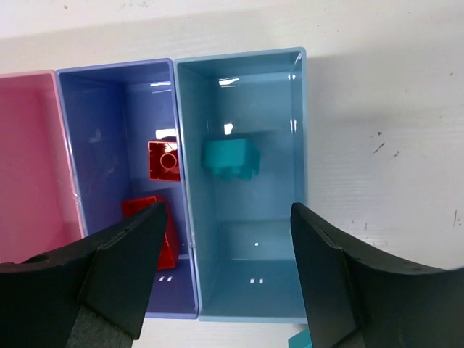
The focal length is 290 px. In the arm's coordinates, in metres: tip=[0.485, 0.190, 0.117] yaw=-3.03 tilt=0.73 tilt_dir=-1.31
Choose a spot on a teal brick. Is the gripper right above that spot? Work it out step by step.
Teal brick: at (230, 158)
Where the gripper would land: (245, 181)
Offset right in the image ≈ -0.007 m
Offset up in the image ≈ 0.020 m
Image right, in the arm's axes = (cos(yaw), sin(yaw)) = (cos(-3.03), sin(-3.03)) = (-0.994, -0.111)
Image up, in the arm's axes = (-sin(yaw), cos(yaw)) = (0.111, -0.994)
Move = offset right × image right + offset up × image up = -0.007 × (-0.994, -0.111) + 0.020 × (0.111, -0.994) = (0.009, -0.019) m
Target = tip + move = (0.485, 0.190) + (0.009, -0.019) = (0.494, 0.171) m
Distance to move = √(0.009² + (-0.019)²) = 0.021 m
Lined up (within 0.02 m)? 0.021 ≥ 0.02, so no
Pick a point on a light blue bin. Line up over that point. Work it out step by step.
Light blue bin: at (228, 268)
Where the gripper would land: (245, 181)
Offset right in the image ≈ -0.015 m
Offset up in the image ≈ -0.078 m
Image right, in the arm's axes = (cos(yaw), sin(yaw)) = (cos(-3.03), sin(-3.03)) = (-0.994, -0.111)
Image up, in the arm's axes = (-sin(yaw), cos(yaw)) = (0.111, -0.994)
Move = offset right × image right + offset up × image up = -0.015 × (-0.994, -0.111) + (-0.078) × (0.111, -0.994) = (0.006, 0.079) m
Target = tip + move = (0.485, 0.190) + (0.006, 0.079) = (0.491, 0.269) m
Distance to move = √(0.006² + 0.079²) = 0.079 m
Lined up before the move (within 0.02 m)? 0.079 ≥ 0.02, so no
